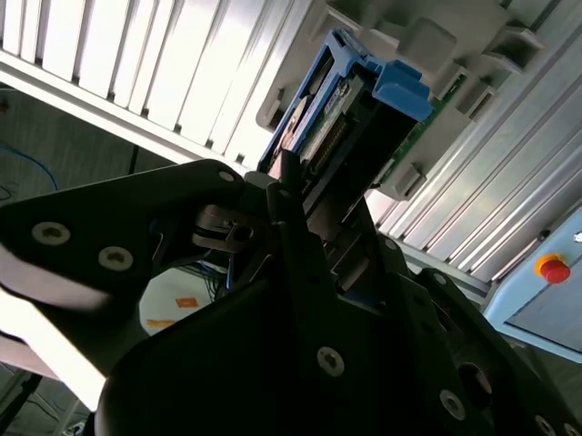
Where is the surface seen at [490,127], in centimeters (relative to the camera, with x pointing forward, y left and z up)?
(39.8, -22.4, 9.9)

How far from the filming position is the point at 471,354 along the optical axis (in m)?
0.100

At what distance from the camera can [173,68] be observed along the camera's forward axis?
38.2cm

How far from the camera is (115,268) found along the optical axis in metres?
0.068

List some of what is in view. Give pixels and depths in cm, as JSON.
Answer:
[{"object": "disk", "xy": [355, 119], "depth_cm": 12.4}]

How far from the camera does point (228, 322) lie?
73 mm

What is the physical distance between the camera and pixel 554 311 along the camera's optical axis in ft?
1.619

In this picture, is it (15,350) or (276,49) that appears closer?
(15,350)

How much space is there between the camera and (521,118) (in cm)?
39.1

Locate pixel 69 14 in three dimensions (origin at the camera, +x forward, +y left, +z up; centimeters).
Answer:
(35.8, 22.2, 20.2)

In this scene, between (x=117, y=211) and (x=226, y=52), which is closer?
(x=117, y=211)

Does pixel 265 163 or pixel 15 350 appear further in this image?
pixel 265 163

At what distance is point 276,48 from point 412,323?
13.65 inches

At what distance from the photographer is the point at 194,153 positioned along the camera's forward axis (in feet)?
1.432

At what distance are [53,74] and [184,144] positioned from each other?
15.6 cm

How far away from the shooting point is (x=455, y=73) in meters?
0.343

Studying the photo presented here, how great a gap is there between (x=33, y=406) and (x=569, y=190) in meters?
2.920

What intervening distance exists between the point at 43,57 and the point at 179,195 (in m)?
0.411
